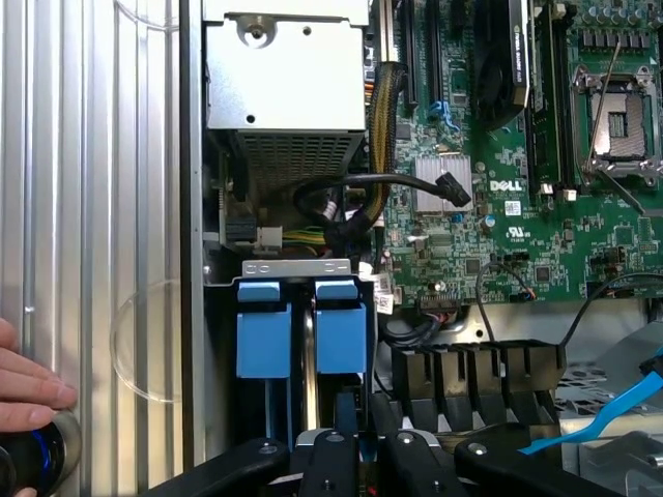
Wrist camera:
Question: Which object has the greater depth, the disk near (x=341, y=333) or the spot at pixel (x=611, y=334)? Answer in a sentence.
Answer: Ranking the disk near (x=341, y=333) and the spot at pixel (x=611, y=334) by depth, the farther comes out as the spot at pixel (x=611, y=334).

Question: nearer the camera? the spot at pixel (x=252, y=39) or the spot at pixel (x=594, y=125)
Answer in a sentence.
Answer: In the depth comparison of the spot at pixel (x=252, y=39) and the spot at pixel (x=594, y=125), the closer one is the spot at pixel (x=252, y=39).

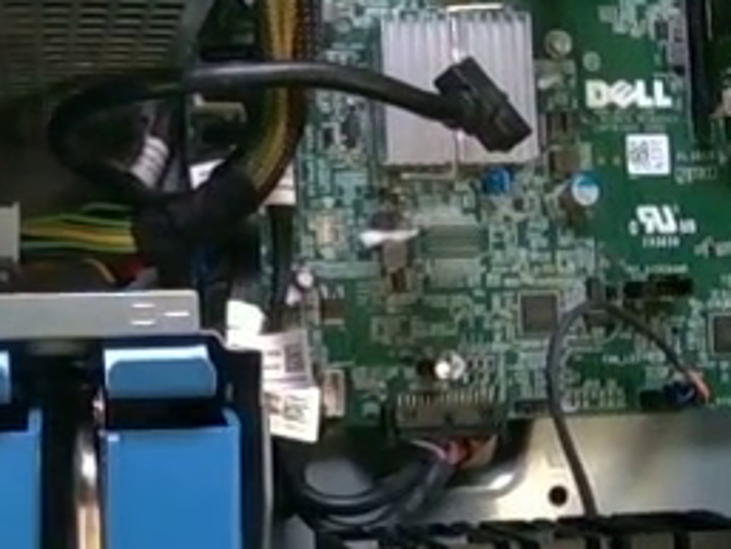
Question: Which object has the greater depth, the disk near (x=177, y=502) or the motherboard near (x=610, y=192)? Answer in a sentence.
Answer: Ranking the disk near (x=177, y=502) and the motherboard near (x=610, y=192) by depth, the farther comes out as the motherboard.

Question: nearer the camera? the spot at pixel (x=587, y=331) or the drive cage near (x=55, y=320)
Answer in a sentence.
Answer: In the depth comparison of the spot at pixel (x=587, y=331) and the drive cage near (x=55, y=320), the closer one is the drive cage near (x=55, y=320).

